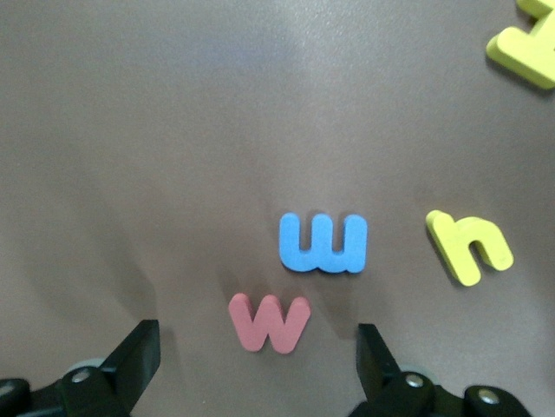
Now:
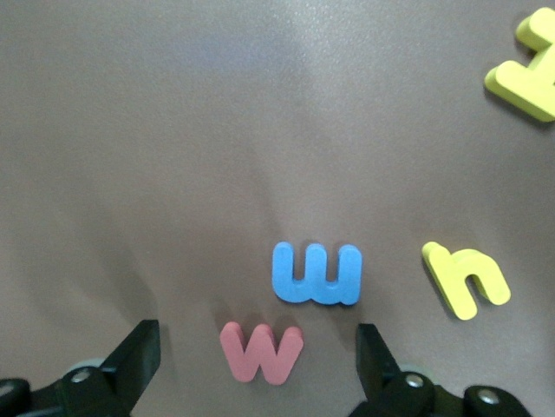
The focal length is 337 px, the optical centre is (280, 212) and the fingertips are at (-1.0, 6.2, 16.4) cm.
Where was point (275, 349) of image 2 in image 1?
[282, 318]
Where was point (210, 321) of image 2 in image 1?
[218, 292]
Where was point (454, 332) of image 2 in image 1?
[458, 299]
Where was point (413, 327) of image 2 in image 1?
[417, 295]
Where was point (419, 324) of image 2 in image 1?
[423, 292]
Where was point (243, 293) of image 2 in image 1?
[250, 264]
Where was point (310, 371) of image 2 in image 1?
[317, 340]
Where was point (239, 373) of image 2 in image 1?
[248, 342]
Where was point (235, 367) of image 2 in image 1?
[244, 336]
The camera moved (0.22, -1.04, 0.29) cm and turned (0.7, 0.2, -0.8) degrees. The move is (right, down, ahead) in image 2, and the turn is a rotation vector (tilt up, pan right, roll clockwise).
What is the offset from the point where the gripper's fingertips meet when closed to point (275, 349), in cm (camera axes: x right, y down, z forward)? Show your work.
Same point in image 1: (282, 318)
Lens distortion: small
Without the rotation = (282, 318) rotated by (-0.7, -0.2, 0.8) degrees = (279, 323)
Shift in y = 323 − 349 = -26 px
Pixels from centre = 323 − 212 = 111 px
Depth = (focal length × move down − pixels from centre × move ahead) ÷ shift = (337 × (-1.04) − 111 × 0.29) ÷ (-26) = (-350.48 − 32.19) ÷ (-26) = -382.67 ÷ (-26) = 14.7 cm
Right of the camera = (x − centre x) × depth ÷ focal length = (275 − 280) × 14.7 ÷ 337 = -0.2 cm
Down from the camera = (y − centre y) × depth ÷ focal length = (349 − 212) × 14.7 ÷ 337 = 6.0 cm
Offset = (right, down, depth) − fingertips = (-0.2, 6.0, 14.7) − (-1.0, 6.2, 16.4) = (0.8, -0.2, -1.7) cm
Would the fingertips close on that exact spot? yes
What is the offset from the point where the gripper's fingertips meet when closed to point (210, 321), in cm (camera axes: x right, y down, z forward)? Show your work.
Same point in image 1: (218, 292)
Lens distortion: small
Without the rotation = (218, 292) rotated by (-0.7, -0.2, 0.8) degrees = (215, 296)
Shift in y = 296 − 321 = -25 px
Pixels from centre = 296 − 212 = 84 px
Depth = (focal length × move down − pixels from centre × move ahead) ÷ shift = (337 × (-1.04) − 84 × 0.29) ÷ (-25) = (-350.48 − 24.36) ÷ (-25) = -374.84 ÷ (-25) = 15.0 cm
Right of the camera = (x − centre x) × depth ÷ focal length = (210 − 280) × 15.0 ÷ 337 = -3.1 cm
Down from the camera = (y − centre y) × depth ÷ focal length = (321 − 212) × 15.0 ÷ 337 = 4.9 cm
Offset = (right, down, depth) − fingertips = (-3.1, 4.9, 15.0) − (-1.0, 6.2, 16.4) = (-2.1, -1.3, -1.4) cm
Would the fingertips close on that exact spot? maybe
